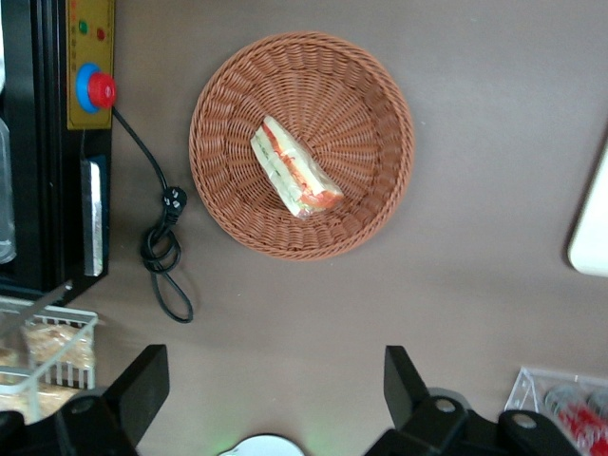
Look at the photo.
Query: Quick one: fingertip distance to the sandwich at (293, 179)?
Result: Approx. 11.9 in
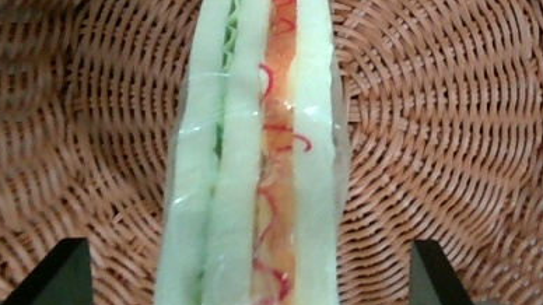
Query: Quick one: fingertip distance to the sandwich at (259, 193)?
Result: Approx. 0.7 in
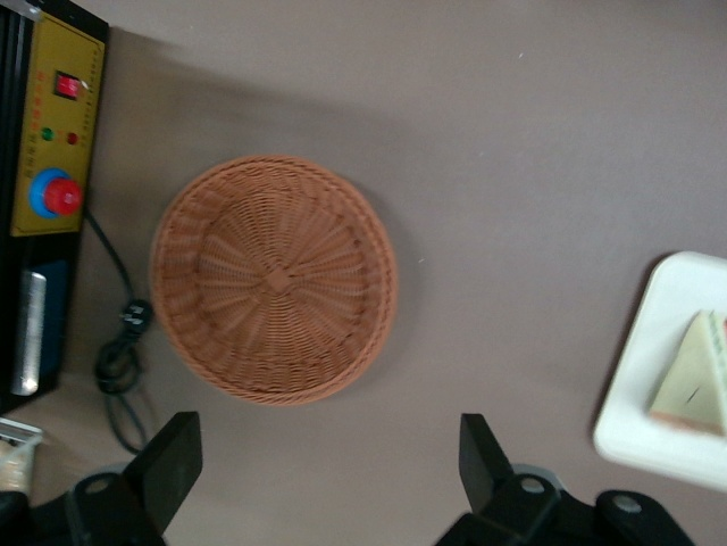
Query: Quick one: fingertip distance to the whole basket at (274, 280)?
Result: Approx. 15.7 in
